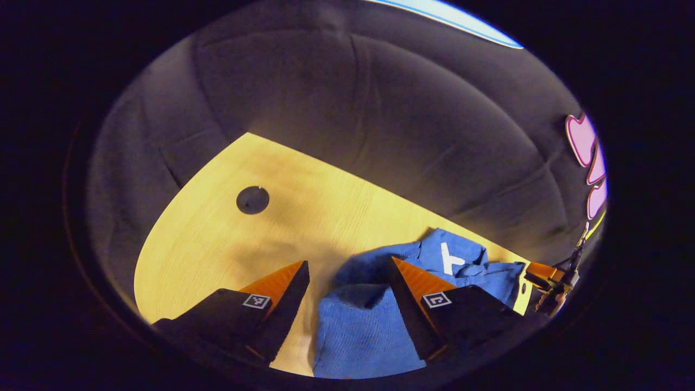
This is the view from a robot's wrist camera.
(1) How far does the spot at (244, 86) lie from the point of view of this shot?
A: 0.179 meters B: 0.389 meters C: 0.082 meters
Solution: A
(2) How far does the spot at (359, 263) lie from the point of view of this shot?
A: 0.077 meters B: 0.043 meters C: 0.136 meters D: 0.241 meters
Solution: D
(3) How far does the spot at (213, 128) lie from the point of view of this shot?
A: 0.179 meters B: 0.283 meters
Solution: B
(4) How far does the spot at (400, 228) lie from the point of view of this shot?
A: 0.633 meters B: 1.356 meters C: 0.138 meters D: 0.296 meters
Solution: D
(5) How far does the spot at (250, 197) lie from the point of view of this shot?
A: 0.261 meters B: 0.521 meters
Solution: A
(6) How far does the spot at (419, 283) lie from the point of view of this shot?
A: 0.100 meters B: 0.059 meters
Solution: A
